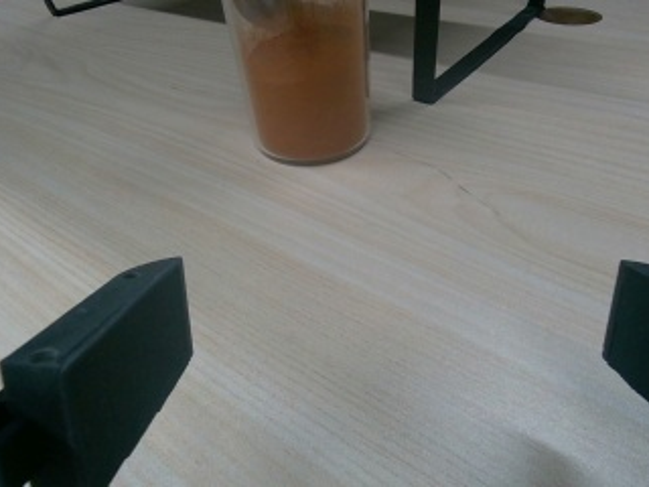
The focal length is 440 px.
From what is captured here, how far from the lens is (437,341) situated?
171 mm

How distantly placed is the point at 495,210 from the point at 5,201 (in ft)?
0.956

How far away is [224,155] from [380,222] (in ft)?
0.420

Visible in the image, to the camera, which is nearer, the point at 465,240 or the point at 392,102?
the point at 465,240

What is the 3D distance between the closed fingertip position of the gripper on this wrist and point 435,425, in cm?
6.8

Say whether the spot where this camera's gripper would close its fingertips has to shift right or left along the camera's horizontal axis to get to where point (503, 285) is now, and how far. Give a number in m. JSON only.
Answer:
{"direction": "right", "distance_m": 0.062}

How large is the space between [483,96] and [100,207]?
27.4 cm

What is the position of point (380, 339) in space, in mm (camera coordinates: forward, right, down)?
(175, 22, 38)

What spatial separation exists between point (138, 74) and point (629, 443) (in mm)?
468

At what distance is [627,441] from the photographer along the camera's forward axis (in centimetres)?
13.4

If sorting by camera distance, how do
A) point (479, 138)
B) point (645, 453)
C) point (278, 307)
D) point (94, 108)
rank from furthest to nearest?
point (94, 108) > point (479, 138) > point (278, 307) > point (645, 453)

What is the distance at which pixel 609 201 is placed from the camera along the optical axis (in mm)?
219

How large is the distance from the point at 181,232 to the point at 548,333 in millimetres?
185

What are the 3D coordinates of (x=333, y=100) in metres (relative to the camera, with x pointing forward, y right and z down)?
(0.250, 0.006, -0.081)

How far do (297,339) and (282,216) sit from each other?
0.083 metres

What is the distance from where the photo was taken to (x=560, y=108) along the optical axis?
30.0 centimetres

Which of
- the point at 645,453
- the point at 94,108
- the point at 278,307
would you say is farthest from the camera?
the point at 94,108

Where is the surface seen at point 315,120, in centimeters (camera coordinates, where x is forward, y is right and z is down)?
(25.4, -0.5, -7.0)

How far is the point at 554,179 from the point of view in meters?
0.239

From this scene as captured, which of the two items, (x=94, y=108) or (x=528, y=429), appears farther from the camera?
(x=94, y=108)

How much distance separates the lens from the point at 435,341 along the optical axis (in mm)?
171

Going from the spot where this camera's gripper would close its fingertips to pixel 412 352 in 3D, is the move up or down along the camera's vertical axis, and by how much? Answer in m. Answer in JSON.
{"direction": "down", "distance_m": 0.033}

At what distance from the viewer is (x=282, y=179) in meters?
0.268

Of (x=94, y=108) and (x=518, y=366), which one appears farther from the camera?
(x=94, y=108)

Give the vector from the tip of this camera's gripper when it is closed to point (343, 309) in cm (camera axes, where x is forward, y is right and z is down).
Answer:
(7.7, -0.8, 2.0)

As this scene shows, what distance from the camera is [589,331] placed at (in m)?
0.165

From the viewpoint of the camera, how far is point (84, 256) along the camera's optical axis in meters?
0.234
